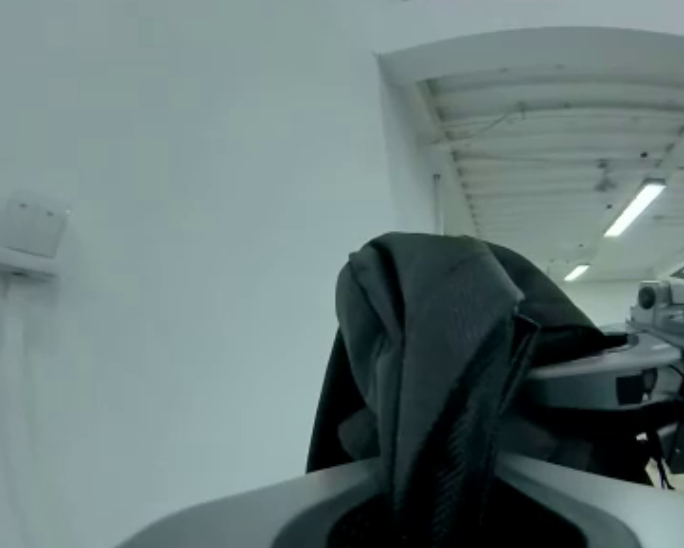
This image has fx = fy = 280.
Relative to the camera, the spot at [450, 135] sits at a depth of 1970 mm.
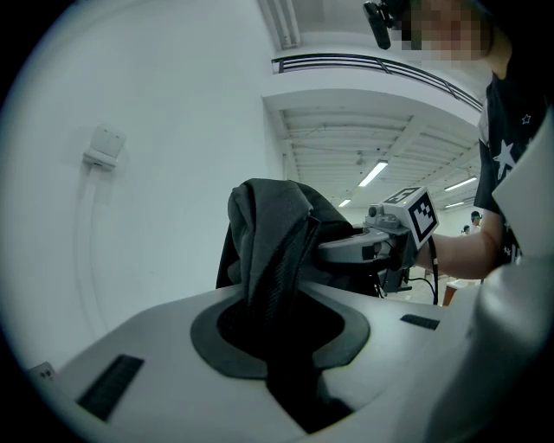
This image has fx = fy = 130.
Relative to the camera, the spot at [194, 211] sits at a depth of 409 mm.
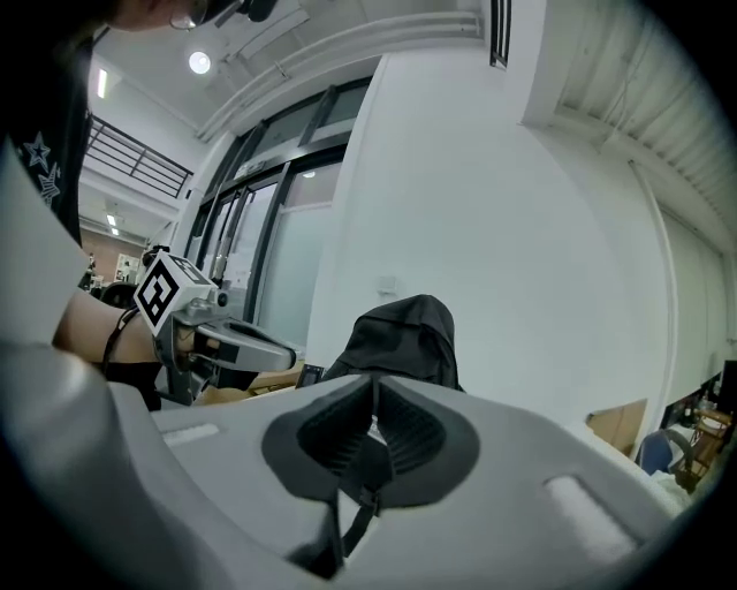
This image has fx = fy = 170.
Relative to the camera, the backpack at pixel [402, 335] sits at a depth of 334 mm.
